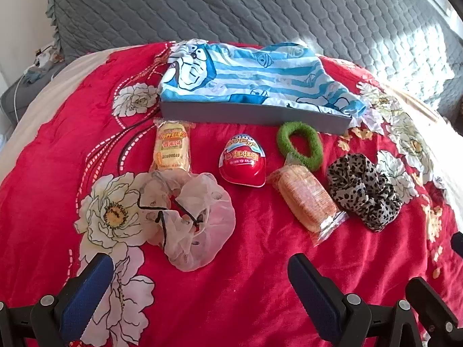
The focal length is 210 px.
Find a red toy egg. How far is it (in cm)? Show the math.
Pixel: (243, 162)
Edges: (220, 156), (266, 163)
Size in pixels = √((266 - 220)² + (163 - 156)²) = 47 px
True size ≈ 5.2 cm
Distance from the camera = focal length · true size / size in pixels = 210 · 5.2 / 47 = 23.2 cm
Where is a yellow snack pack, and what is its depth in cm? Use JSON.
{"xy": [172, 148], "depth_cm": 25.0}
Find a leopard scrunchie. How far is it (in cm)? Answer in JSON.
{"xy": [363, 189], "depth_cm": 17.5}
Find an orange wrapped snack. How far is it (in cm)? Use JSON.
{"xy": [307, 201], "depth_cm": 19.2}
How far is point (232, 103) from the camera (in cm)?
26.7
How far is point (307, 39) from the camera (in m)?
0.456
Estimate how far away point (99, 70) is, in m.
0.447
